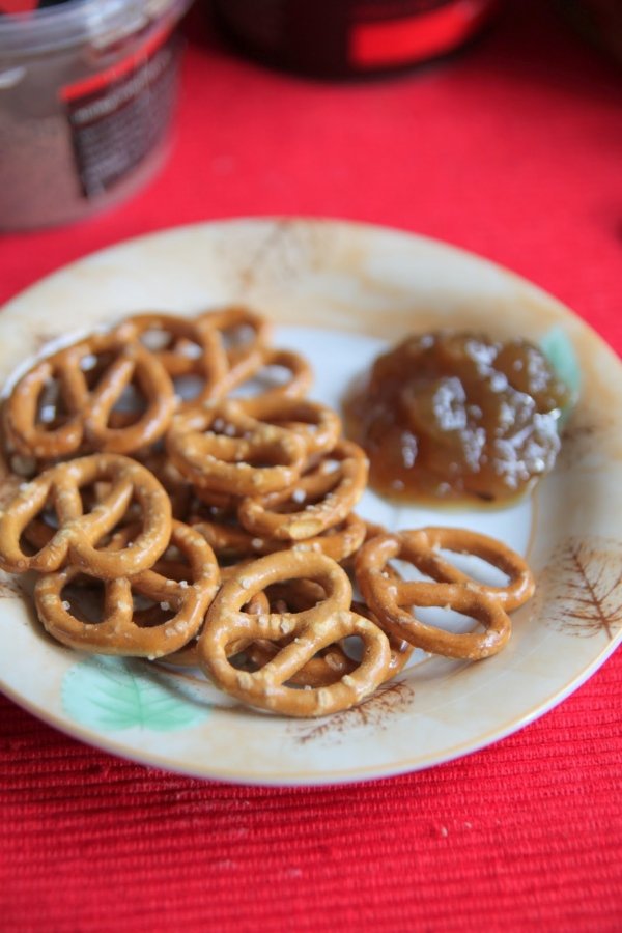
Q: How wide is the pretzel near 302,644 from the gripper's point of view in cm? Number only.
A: 4.5
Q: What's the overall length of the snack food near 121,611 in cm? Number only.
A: 4.4
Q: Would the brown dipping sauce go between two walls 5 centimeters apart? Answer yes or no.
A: No
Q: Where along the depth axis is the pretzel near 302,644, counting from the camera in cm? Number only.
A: 36.2
